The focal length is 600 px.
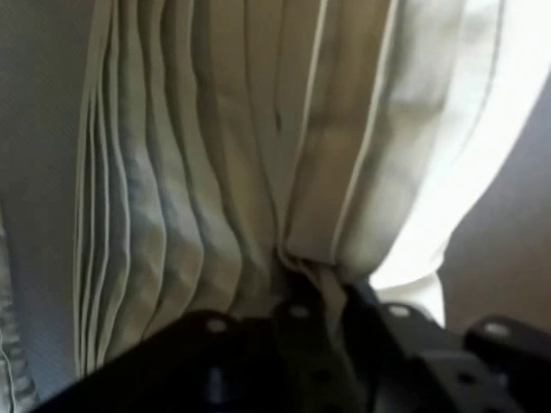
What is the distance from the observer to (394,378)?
118 millimetres

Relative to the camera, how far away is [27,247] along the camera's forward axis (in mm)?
424

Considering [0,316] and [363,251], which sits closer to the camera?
[363,251]

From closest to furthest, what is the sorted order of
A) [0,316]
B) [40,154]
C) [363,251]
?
[363,251], [0,316], [40,154]

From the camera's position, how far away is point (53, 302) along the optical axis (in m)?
0.43

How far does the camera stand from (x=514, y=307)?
0.52 m

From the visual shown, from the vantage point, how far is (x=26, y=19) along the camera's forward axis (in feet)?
1.31

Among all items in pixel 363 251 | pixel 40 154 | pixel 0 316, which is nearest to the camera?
pixel 363 251

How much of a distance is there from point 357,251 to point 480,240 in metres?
0.38

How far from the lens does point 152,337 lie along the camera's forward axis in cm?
11.4

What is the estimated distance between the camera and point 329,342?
11.4cm

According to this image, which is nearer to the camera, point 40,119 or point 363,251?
point 363,251

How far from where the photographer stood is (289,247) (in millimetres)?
154

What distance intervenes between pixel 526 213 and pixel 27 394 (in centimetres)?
39.9

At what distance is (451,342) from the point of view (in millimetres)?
121

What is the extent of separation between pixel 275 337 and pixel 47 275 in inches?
14.01

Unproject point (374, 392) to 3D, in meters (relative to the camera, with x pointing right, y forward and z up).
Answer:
(0.021, 0.131, -0.040)

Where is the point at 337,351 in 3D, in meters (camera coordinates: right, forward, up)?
(0.011, 0.108, -0.026)

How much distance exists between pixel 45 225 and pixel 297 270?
32.4 cm

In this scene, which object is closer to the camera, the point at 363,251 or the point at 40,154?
the point at 363,251

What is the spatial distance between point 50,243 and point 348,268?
33.3 cm

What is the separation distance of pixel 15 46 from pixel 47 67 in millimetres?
26

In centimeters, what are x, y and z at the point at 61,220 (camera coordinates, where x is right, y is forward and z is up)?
(-15.9, 42.6, -1.0)
